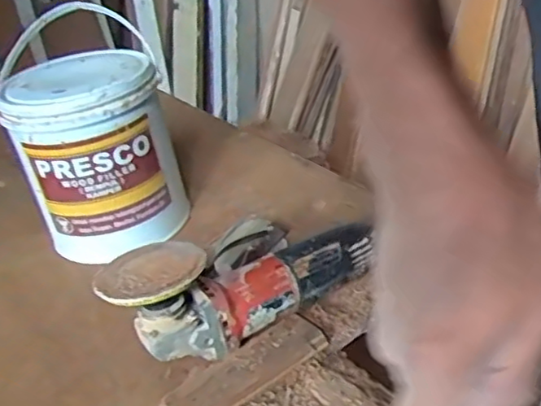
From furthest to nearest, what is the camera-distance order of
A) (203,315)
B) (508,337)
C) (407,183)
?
(203,315) > (407,183) > (508,337)

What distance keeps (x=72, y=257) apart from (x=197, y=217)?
0.158 metres

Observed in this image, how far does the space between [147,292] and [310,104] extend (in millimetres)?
1775

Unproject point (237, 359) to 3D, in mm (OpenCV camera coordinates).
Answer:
(-30, 144, 604)

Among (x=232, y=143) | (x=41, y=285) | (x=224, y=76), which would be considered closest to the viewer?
(x=41, y=285)

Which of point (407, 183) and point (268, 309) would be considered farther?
point (268, 309)

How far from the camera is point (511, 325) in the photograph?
0.246 m

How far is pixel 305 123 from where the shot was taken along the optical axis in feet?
7.388

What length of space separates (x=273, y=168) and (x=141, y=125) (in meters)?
0.242

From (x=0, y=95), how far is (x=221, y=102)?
2151 mm

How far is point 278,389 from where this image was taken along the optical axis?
0.583 m

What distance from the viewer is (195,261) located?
568 millimetres

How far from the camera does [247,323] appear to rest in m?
0.611

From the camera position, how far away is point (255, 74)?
2.746 metres

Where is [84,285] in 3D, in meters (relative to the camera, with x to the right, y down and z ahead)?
(-0.215, 0.095, 0.767)

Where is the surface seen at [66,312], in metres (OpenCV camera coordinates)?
(-0.222, 0.119, 0.725)

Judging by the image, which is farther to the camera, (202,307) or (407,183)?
(202,307)

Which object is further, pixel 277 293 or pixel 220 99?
pixel 220 99

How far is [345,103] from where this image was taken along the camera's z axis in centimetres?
209.4

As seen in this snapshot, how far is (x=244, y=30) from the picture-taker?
2.814 metres

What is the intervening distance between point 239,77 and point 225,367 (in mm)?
2272

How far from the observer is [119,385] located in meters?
0.639

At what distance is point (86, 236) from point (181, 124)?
11.98 inches
